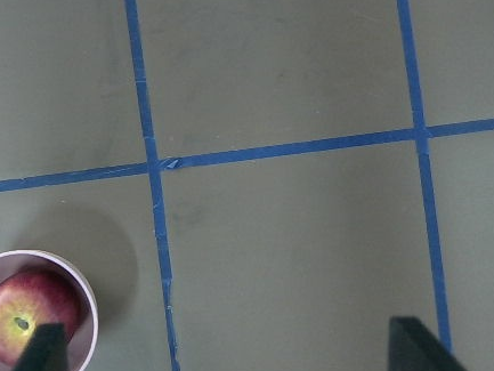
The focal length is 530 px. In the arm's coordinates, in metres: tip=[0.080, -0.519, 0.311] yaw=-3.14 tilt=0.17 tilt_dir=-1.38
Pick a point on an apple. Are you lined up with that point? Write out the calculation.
Apple: at (31, 299)
Going straight down, the gripper lands at: (213, 227)
Offset right in the image ~ -0.143 m
Offset up in the image ~ -0.048 m
Image right, in the arm's axes = (cos(yaw), sin(yaw)) = (cos(-3.14), sin(-3.14)) = (-1.000, -0.002)
Image up, in the arm's axes = (-sin(yaw), cos(yaw)) = (0.002, -1.000)
Move = offset right * image right + offset up * image up = -0.143 * (-1.000, -0.002) + (-0.048) * (0.002, -1.000) = (0.143, 0.048) m
Target = tip + move = (0.080, -0.519) + (0.143, 0.048) = (0.223, -0.471) m
Length of the move = sqrt(0.143**2 + 0.048**2) = 0.151 m
Lined up (within 0.02 m)? 0.151 >= 0.02, so no
